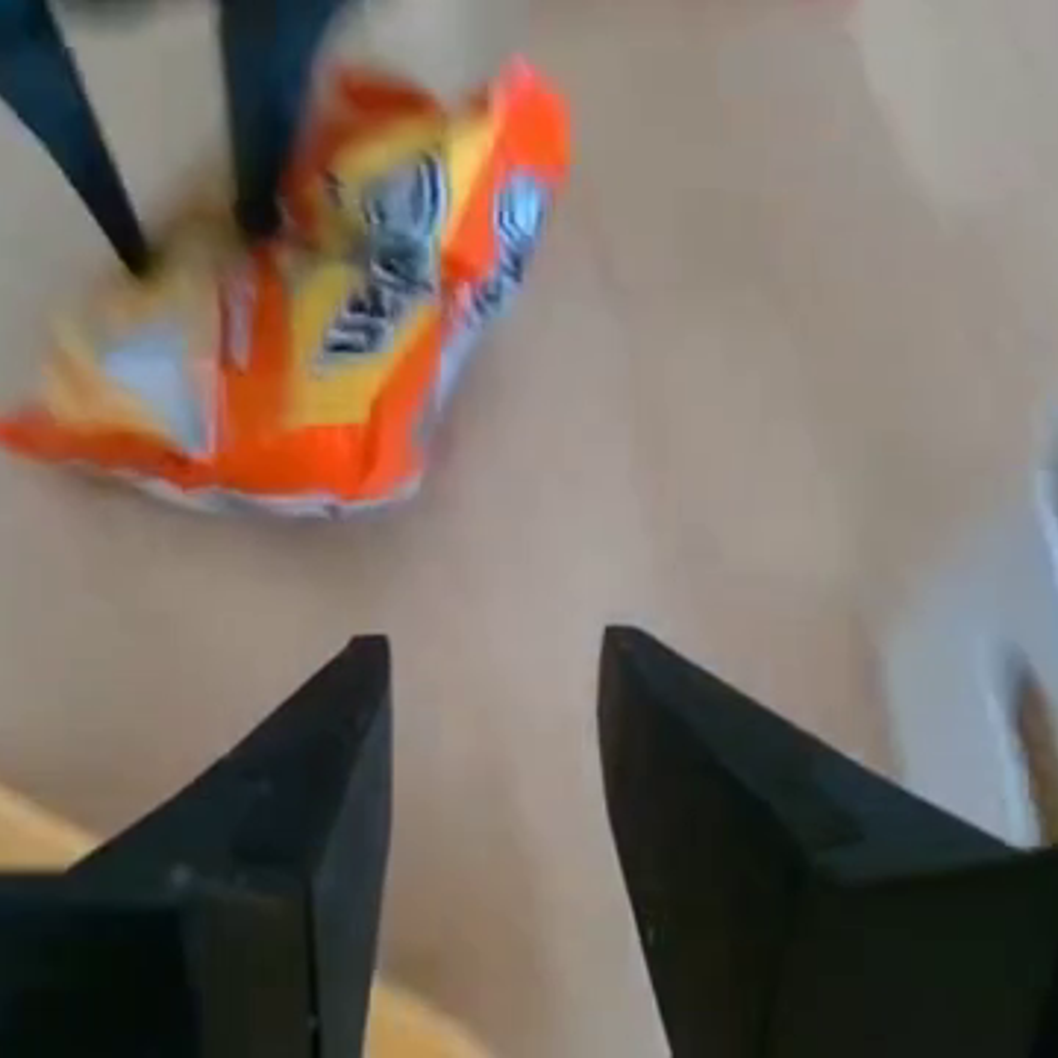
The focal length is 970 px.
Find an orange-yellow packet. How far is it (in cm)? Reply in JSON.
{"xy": [254, 371], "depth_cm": 22.0}
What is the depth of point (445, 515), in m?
0.23
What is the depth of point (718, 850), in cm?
7.5
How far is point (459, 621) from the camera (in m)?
0.23
